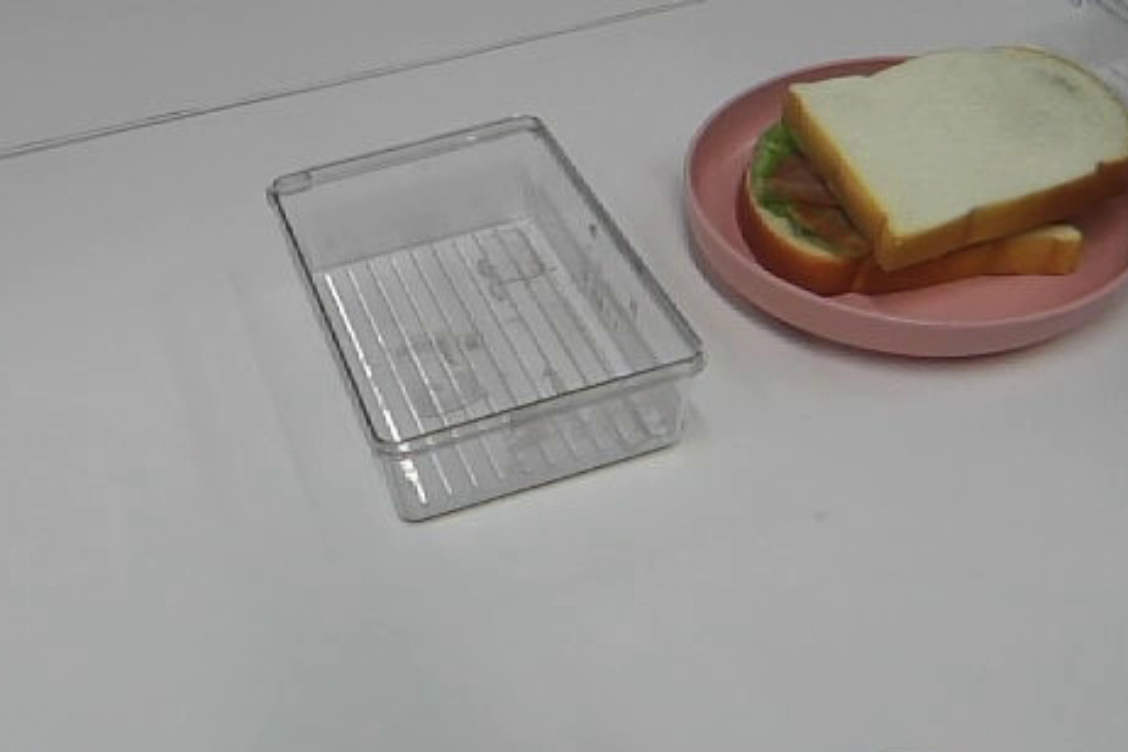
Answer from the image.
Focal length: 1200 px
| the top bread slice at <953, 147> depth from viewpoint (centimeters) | 53 |
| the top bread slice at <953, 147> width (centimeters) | 14 |
